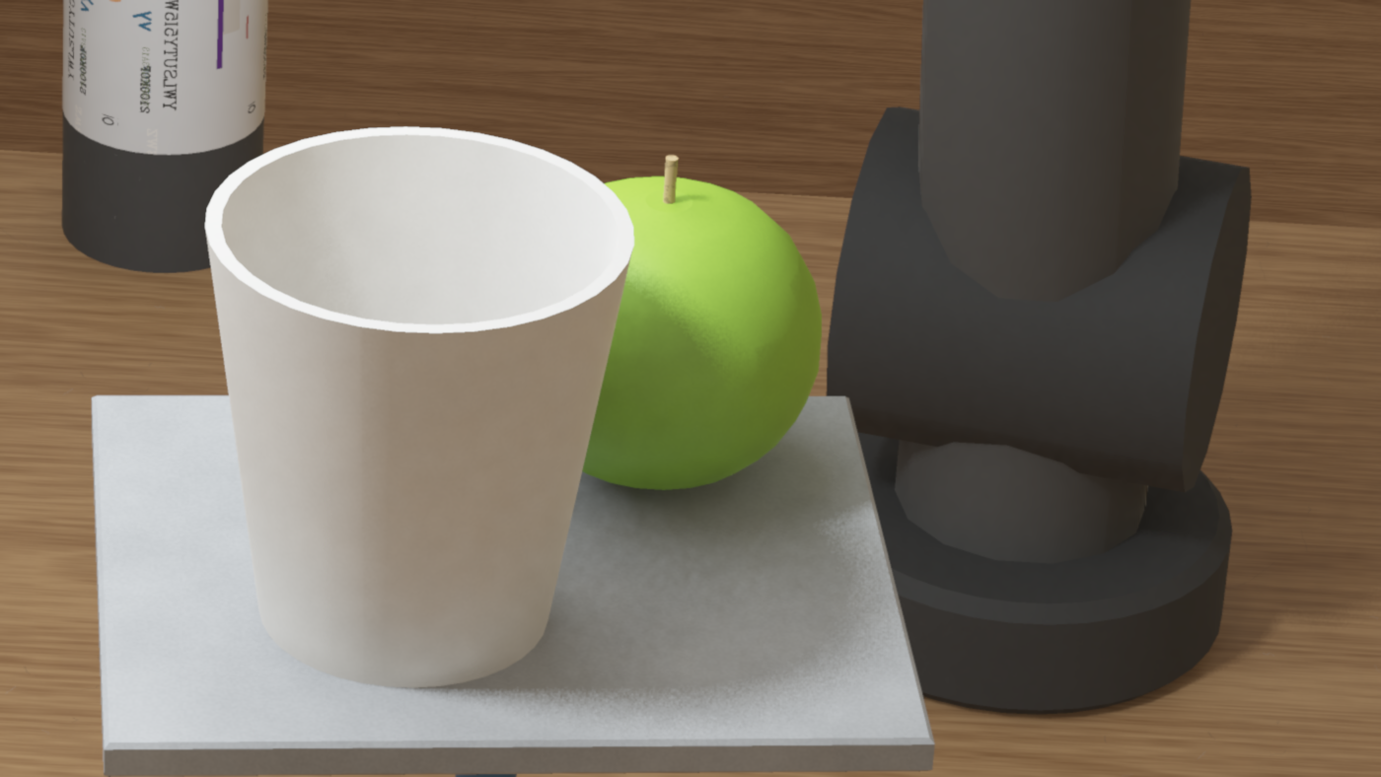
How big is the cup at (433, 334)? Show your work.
Real size ~ 11.2 cm
Edges: (405, 127), (481, 677)
Size in pixels = sqrt((481 - 405)**2 + (677 - 127)**2) = 555 px
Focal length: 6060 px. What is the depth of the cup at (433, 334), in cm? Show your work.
Distance = focal length * real size / size in pixels = 6060 * 11.2 / 555 = 122.3 cm
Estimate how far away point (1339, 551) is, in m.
1.70
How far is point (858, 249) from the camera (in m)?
1.58
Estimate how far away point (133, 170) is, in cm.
178.4
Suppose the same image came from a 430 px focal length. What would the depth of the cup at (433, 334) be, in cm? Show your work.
Distance = focal length * real size / size in pixels = 430 * 11.2 / 555 = 8.7 cm
